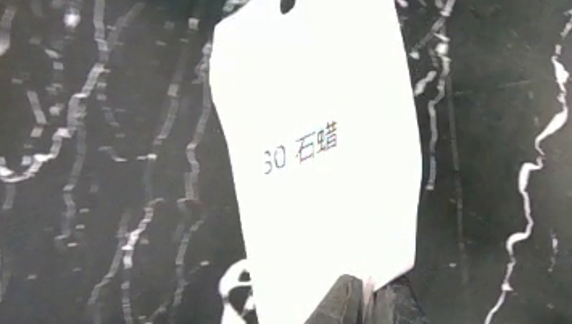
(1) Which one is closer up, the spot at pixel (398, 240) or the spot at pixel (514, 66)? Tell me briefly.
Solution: The spot at pixel (398, 240) is in front.
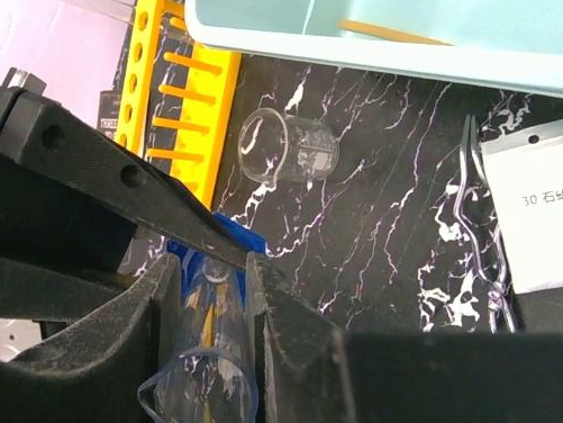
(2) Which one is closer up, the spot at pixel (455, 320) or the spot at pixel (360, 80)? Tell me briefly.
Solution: The spot at pixel (455, 320) is in front.
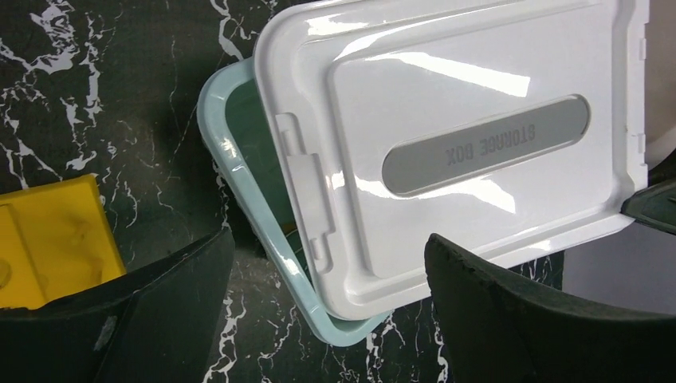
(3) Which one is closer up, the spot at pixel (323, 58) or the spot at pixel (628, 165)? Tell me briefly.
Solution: The spot at pixel (323, 58) is in front.
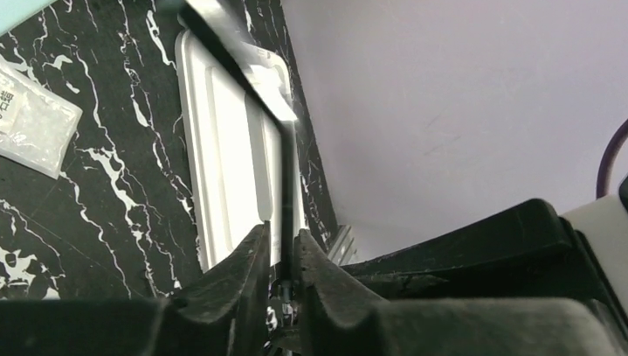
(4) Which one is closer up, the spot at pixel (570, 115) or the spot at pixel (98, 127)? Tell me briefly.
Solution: The spot at pixel (98, 127) is in front.
